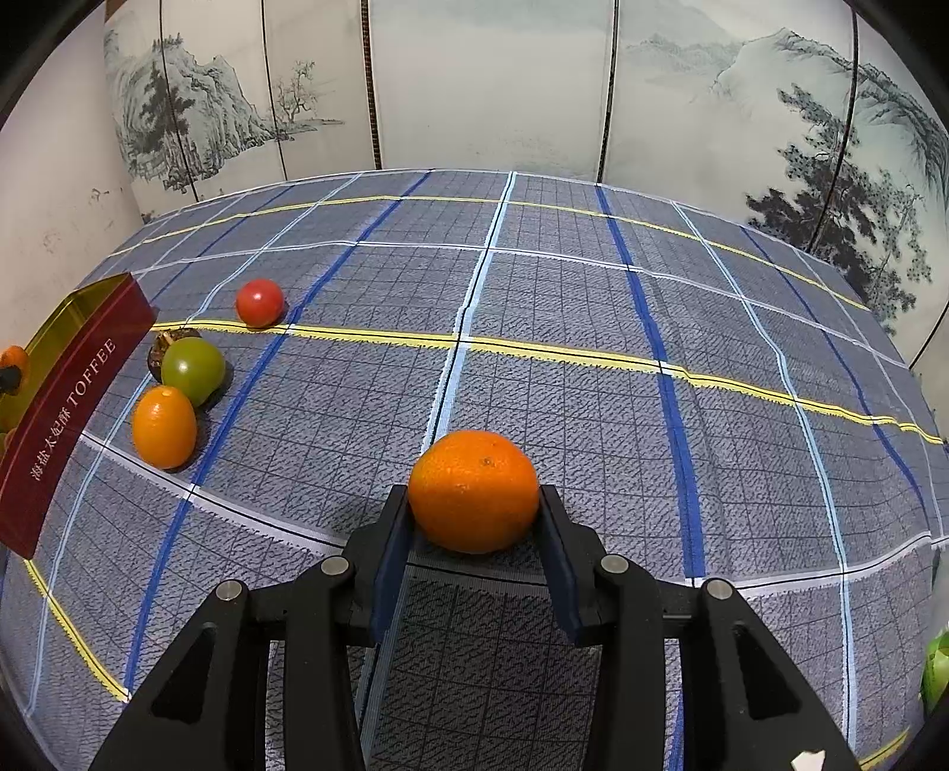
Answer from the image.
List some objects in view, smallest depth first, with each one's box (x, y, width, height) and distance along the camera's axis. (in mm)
1. green round fruit: [161, 337, 65, 71], 141 mm
2. red cherry tomato: [235, 279, 50, 50], 180 mm

